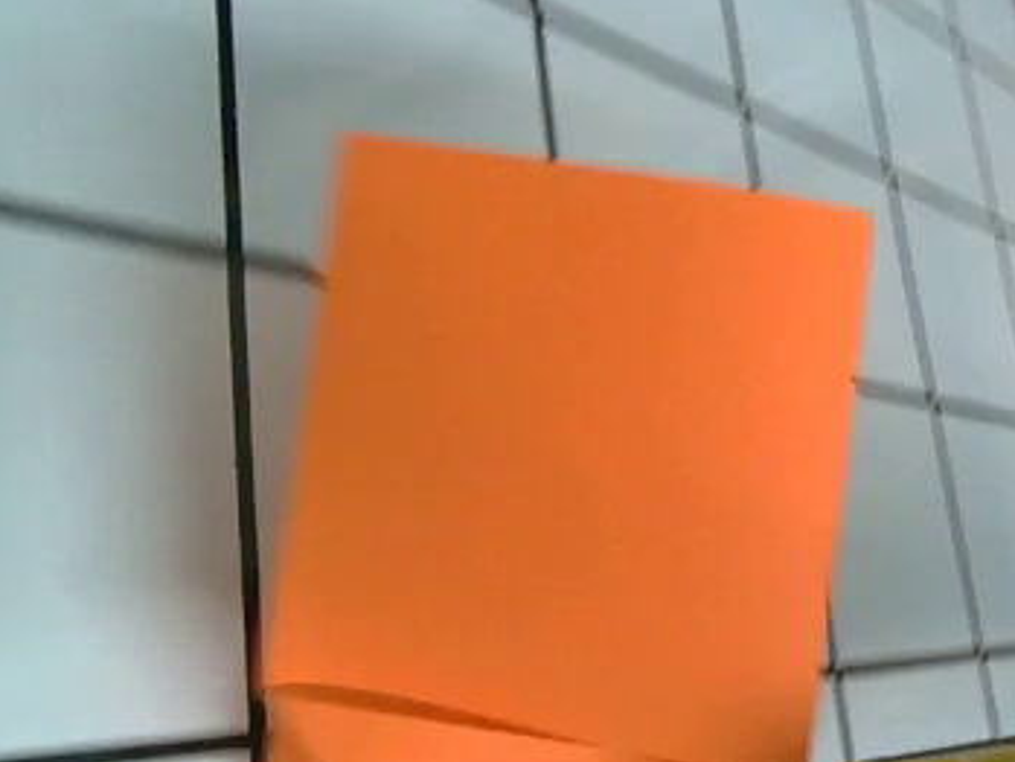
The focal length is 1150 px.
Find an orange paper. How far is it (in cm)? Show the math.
Position in the image: (559, 556)
Edge pixels: (274, 613), (816, 683)
Apparent size = √((816 - 274)² + (683 - 613)²) = 547 px
True size ≈ 9.1 cm
Distance = focal length × true size / apparent size = 1150 × 9.1 / 547 = 19.1 cm
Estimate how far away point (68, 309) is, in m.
0.215
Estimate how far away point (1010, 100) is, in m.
0.619
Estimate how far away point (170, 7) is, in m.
0.247
